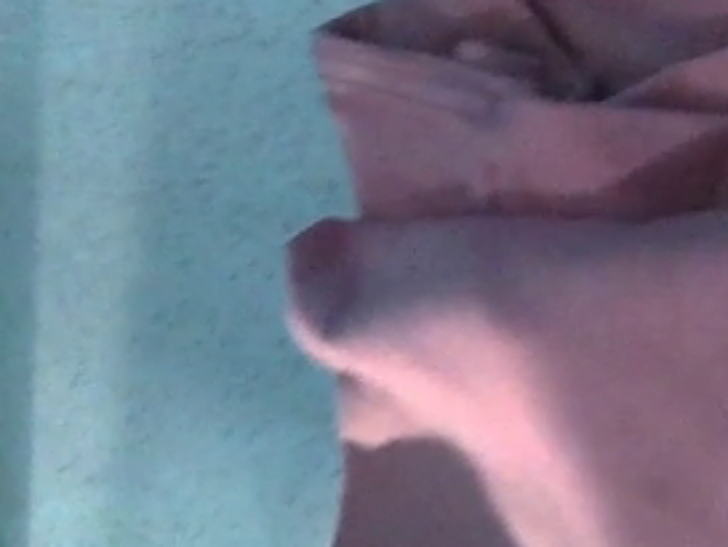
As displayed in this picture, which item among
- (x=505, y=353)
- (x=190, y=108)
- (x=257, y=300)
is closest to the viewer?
(x=505, y=353)

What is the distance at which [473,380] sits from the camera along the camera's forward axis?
0.21m

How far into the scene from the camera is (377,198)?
10.47 inches

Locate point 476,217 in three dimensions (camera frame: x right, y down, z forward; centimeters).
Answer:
(2.4, -1.2, 22.4)

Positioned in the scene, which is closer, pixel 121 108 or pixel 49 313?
pixel 121 108

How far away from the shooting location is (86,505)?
1.556 feet

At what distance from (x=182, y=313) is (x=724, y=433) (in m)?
0.26

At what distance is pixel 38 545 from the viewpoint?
52.3 cm

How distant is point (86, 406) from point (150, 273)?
0.296ft

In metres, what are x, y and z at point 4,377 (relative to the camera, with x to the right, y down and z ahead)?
(-0.186, 0.054, 0.556)

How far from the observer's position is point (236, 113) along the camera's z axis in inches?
14.00

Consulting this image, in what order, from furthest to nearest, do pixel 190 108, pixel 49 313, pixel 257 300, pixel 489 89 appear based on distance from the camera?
pixel 49 313
pixel 190 108
pixel 257 300
pixel 489 89

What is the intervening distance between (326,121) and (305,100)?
0.01m

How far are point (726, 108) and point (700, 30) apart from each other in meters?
0.02

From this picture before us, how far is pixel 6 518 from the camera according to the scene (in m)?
0.56

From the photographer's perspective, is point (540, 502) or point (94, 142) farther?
point (94, 142)

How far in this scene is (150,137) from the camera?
1.342 ft

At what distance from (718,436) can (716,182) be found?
0.05 m

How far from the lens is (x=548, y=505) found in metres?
0.20

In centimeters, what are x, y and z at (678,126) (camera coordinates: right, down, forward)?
(5.8, -2.7, 18.9)

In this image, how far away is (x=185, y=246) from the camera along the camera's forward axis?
388 millimetres

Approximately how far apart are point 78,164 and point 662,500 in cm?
34.9

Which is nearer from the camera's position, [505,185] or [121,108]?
[505,185]
